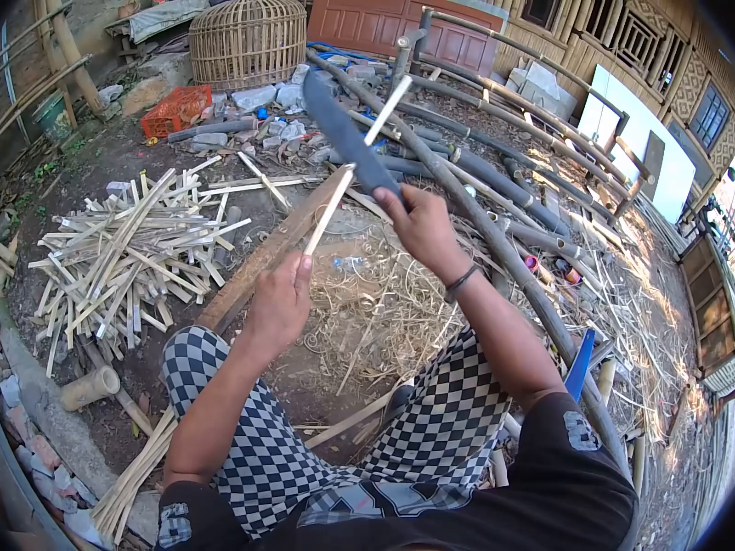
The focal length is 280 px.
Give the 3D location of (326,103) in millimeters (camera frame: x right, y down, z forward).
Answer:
(-225, -989, 1392)

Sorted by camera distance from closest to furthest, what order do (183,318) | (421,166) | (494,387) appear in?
(494,387)
(183,318)
(421,166)

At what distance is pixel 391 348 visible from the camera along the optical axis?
0.743 metres

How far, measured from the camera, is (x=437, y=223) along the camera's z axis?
343mm

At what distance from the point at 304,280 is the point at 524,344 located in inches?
11.44

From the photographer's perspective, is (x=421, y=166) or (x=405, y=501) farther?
(x=421, y=166)

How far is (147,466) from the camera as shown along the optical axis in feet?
1.304

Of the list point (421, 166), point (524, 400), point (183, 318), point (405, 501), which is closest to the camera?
point (405, 501)

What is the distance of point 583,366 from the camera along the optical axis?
684mm

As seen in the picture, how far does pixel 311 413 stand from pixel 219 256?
1.743 ft

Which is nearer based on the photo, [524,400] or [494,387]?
[524,400]

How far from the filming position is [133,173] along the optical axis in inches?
36.06

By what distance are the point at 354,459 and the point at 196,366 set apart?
1.531 feet

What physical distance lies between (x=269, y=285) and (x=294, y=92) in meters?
1.588

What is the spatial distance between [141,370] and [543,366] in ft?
3.128

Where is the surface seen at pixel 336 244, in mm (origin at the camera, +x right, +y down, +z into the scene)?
(-97, -100, 897)

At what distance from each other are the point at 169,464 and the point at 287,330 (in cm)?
26.8

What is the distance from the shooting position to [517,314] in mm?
329

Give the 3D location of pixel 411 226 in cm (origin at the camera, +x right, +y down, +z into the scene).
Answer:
(5.4, -6.0, 34.5)

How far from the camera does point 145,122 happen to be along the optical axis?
1.004 metres

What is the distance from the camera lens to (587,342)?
70.9cm

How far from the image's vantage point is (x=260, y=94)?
4.469ft
